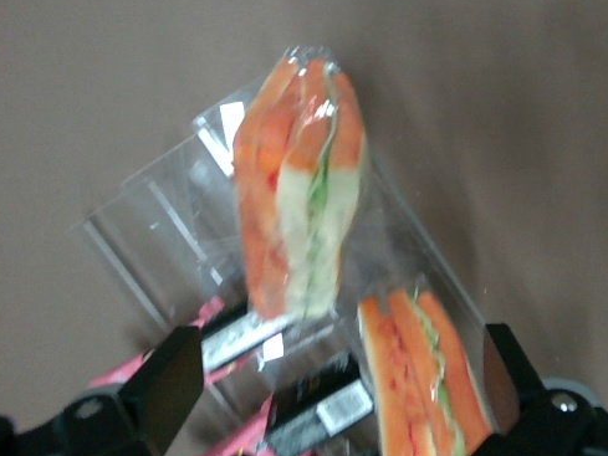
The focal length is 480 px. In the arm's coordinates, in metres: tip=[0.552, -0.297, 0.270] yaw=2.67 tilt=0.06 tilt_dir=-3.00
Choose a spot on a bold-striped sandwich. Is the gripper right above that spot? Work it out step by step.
Bold-striped sandwich: at (430, 411)
Going straight down, the gripper lands at: (349, 258)
Offset right in the image ≈ 0.037 m
Offset up in the image ≈ -0.070 m
Image right, in the arm's axes = (cos(yaw), sin(yaw)) = (cos(2.67), sin(2.67)) = (-0.891, 0.454)
Image up, in the arm's axes = (-sin(yaw), cos(yaw)) = (-0.454, -0.891)
Move = offset right * image right + offset up * image up = 0.037 * (-0.891, 0.454) + (-0.070) * (-0.454, -0.891) = (-0.001, 0.079) m
New position = tip + move = (0.552, -0.297) + (-0.001, 0.079) = (0.551, -0.218) m
Length of the move = sqrt((-0.001)^2 + 0.079^2) = 0.079 m
Lined up (within 0.02 m)? 0.079 >= 0.02, so no
